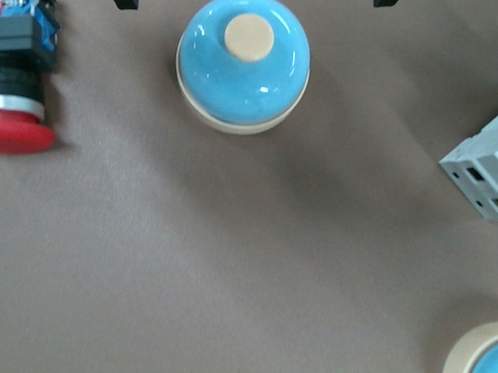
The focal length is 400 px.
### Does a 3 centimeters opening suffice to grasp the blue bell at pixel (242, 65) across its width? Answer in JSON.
{"value": false}

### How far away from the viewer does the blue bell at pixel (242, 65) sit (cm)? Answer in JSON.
{"value_cm": 16.0}

